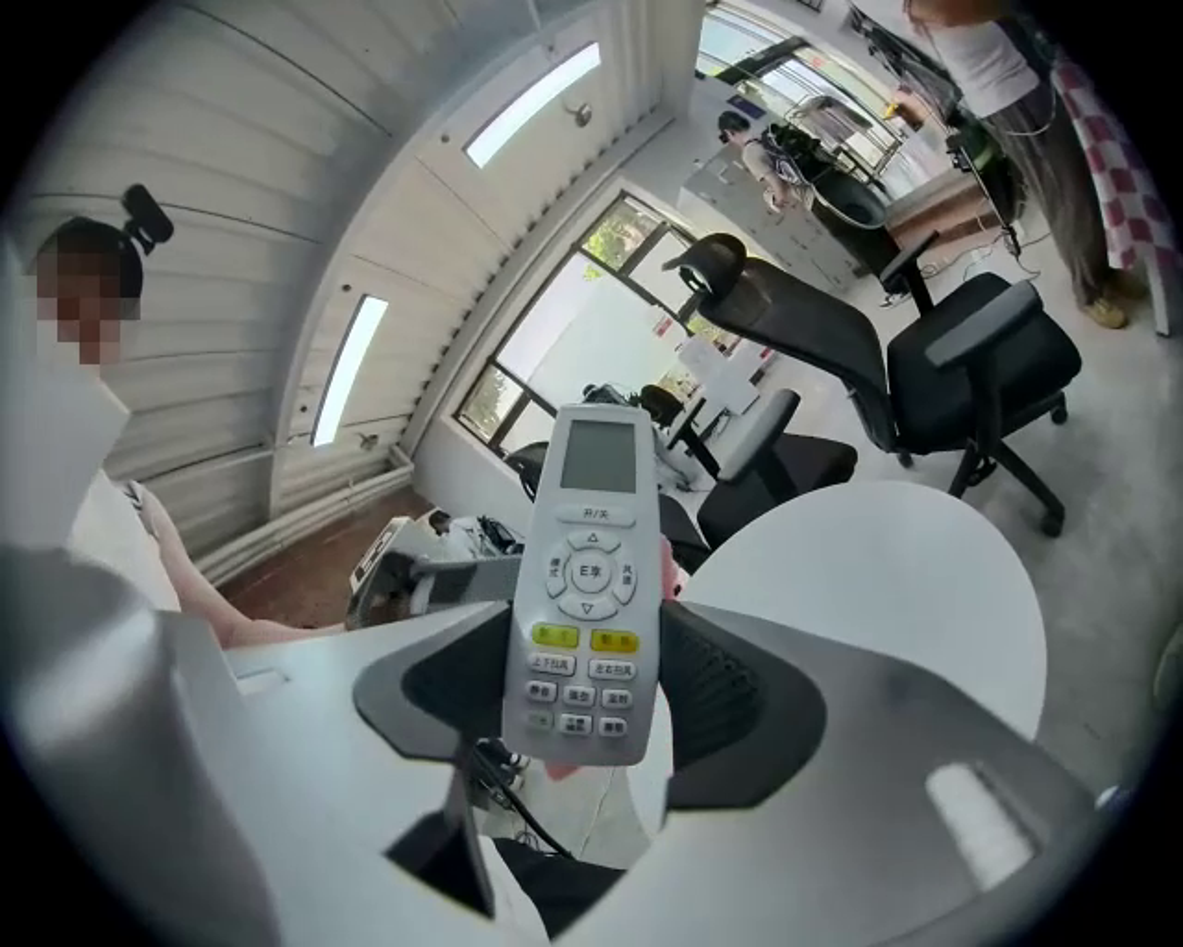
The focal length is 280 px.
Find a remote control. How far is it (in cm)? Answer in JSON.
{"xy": [581, 666], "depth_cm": 9.3}
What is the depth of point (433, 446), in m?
3.27
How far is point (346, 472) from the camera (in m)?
2.55
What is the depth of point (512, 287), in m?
2.69
